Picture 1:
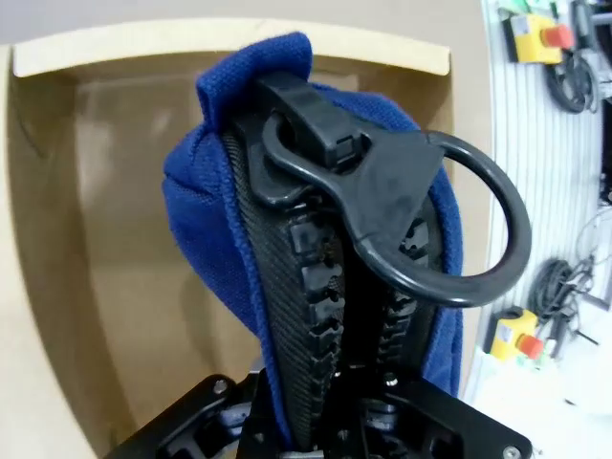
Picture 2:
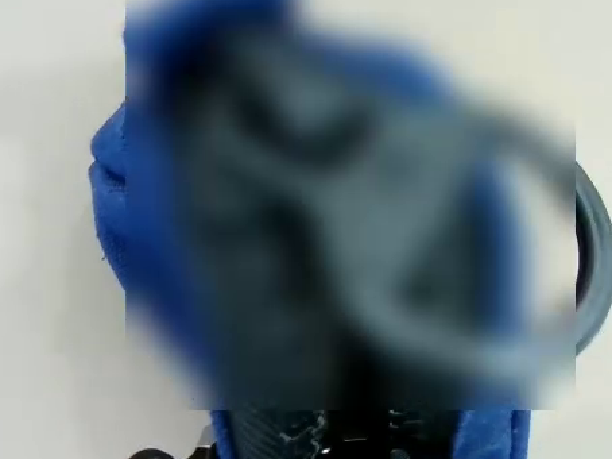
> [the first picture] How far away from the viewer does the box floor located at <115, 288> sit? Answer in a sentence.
Looking through the camera, the box floor located at <115, 288> is about 18.5 centimeters away.
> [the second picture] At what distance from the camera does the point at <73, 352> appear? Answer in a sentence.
The z-distance from the camera to the point at <73, 352> is 14.6 centimeters.
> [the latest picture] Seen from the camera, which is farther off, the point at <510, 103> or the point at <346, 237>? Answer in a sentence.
Comparing how far the point at <510, 103> and the point at <346, 237> are from the camera, the farther is the point at <510, 103>.
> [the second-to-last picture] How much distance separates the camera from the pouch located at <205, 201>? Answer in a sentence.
Relative to the camera, the pouch located at <205, 201> sits at a depth of 8.5 centimeters.
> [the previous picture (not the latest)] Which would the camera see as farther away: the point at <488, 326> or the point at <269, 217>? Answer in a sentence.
Checking the point at <488, 326> against the point at <269, 217>, the farther from the camera turns out to be the point at <488, 326>.
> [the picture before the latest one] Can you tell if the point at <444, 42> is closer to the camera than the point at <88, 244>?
nope
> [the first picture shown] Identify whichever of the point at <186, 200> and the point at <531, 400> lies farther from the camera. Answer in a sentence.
Depth comparison of the point at <186, 200> and the point at <531, 400>: the farther is the point at <531, 400>.
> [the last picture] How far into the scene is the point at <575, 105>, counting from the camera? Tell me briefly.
The depth of the point at <575, 105> is 18.0 centimeters.
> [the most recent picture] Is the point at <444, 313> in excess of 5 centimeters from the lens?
yep
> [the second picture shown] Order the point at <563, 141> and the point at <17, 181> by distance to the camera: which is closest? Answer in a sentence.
From the camera's viewpoint, the closer of the point at <563, 141> and the point at <17, 181> is the point at <17, 181>.
